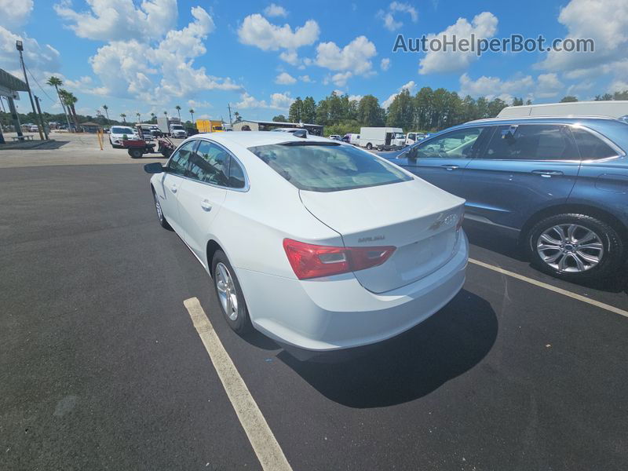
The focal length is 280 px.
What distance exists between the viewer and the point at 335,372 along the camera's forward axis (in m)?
2.09

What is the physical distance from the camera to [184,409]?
1.77 meters

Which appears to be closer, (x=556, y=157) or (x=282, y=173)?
(x=282, y=173)

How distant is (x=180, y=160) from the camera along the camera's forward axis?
12.1 feet

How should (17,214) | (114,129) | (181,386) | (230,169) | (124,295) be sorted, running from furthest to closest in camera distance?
(114,129) > (17,214) > (124,295) > (230,169) > (181,386)

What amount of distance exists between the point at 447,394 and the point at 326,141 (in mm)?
2444

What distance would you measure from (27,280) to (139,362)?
2261 millimetres

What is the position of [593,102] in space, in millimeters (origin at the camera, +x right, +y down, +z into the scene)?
(6206, -2959, 6270)

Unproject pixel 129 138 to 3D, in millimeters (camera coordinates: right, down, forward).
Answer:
(-12456, -6560, 19078)

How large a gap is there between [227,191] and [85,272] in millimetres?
2476

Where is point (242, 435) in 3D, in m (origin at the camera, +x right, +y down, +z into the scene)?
(-0.41, 1.16, 1.64)

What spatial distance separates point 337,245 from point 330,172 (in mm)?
971

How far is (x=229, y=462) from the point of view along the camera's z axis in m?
1.51

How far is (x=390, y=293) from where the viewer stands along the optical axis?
1718 millimetres

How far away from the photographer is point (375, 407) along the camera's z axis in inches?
71.7

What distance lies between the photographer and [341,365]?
2.18 metres

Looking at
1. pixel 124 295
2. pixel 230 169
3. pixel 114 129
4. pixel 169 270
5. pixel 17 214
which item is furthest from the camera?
pixel 114 129

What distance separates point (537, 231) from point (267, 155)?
3416mm

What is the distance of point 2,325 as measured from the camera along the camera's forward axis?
2.47 meters

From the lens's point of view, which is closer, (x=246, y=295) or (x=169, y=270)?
(x=246, y=295)

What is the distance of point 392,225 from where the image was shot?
168 cm

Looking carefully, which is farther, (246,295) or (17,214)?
(17,214)

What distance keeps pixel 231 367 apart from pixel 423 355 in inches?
59.1
